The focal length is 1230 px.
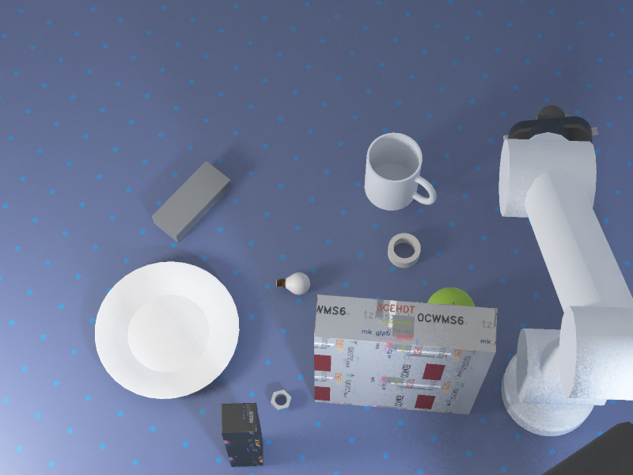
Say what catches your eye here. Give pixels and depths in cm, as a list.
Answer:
- bulb (295,283): 175.2 cm

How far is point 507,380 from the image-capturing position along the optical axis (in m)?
1.691

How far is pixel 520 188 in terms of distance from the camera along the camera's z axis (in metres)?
1.504

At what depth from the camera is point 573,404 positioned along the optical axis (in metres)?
1.677

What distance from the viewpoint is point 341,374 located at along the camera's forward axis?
158.1 centimetres

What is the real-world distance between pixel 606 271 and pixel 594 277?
19 millimetres

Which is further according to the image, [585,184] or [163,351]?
[163,351]

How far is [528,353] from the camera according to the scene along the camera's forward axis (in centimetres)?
156.9

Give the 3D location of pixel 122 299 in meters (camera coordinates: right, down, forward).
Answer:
(-0.277, 0.089, 1.760)

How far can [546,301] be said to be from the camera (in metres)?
1.773

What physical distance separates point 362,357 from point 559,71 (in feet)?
2.167

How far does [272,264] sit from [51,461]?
16.32 inches

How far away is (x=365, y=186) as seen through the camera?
5.975 ft

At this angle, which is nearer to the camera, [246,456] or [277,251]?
[246,456]

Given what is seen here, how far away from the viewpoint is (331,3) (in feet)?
6.463

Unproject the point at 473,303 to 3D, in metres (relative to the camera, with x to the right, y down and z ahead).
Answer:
(0.219, 0.092, 1.723)

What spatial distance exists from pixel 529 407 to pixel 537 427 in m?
0.029

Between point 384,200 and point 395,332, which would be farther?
point 384,200
